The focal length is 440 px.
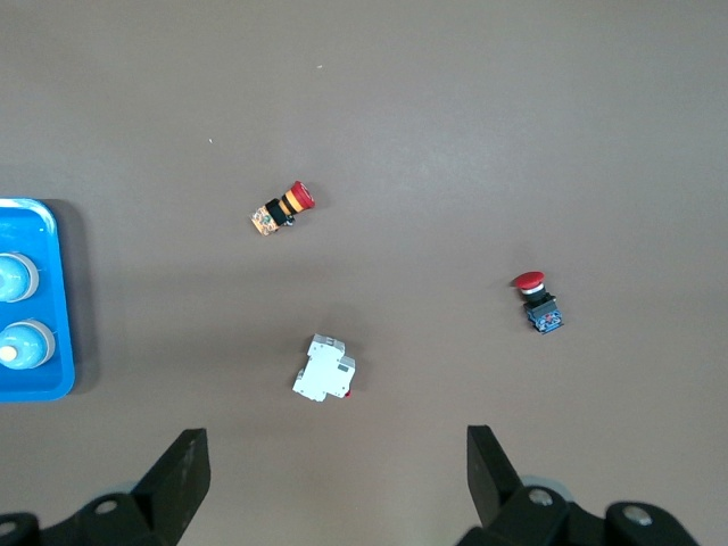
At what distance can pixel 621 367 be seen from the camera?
0.618 m

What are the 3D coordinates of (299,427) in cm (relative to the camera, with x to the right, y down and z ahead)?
(-9.5, 21.6, 62.1)

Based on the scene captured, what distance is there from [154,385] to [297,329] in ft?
0.709

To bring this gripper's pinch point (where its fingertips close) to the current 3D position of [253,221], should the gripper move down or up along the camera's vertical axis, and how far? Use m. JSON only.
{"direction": "up", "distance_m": 0.127}

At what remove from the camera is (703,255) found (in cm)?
59.5

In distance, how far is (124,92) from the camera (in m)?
0.547

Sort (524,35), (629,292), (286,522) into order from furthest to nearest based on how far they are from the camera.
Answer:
(286,522)
(629,292)
(524,35)

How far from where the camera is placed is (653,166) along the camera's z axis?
57.5cm

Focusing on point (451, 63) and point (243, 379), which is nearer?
point (451, 63)

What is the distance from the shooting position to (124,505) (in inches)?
4.11

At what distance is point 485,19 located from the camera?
543mm

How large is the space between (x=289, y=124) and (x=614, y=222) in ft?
1.469

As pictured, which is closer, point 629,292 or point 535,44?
point 535,44

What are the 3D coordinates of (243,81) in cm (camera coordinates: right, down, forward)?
(-15.3, -24.2, 54.8)

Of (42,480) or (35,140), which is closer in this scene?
(35,140)

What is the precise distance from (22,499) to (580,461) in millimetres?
810

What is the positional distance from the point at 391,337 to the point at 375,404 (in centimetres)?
10.0

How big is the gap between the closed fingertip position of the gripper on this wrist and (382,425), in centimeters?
48.7

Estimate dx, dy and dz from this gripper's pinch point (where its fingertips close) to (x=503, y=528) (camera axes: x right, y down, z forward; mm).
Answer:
(39, -7, -73)

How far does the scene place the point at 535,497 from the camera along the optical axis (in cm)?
10.4

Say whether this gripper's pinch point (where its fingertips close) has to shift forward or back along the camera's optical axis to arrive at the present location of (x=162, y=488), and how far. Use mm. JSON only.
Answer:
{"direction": "back", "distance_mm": 49}

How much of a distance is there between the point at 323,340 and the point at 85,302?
325 millimetres

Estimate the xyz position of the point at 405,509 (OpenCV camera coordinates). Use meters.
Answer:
(0.057, 0.345, 0.645)

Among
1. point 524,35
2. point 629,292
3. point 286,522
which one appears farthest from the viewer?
point 286,522

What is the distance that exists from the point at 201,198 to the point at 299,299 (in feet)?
0.600

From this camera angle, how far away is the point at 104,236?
0.574m

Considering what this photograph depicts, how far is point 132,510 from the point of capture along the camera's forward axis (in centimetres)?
10.2
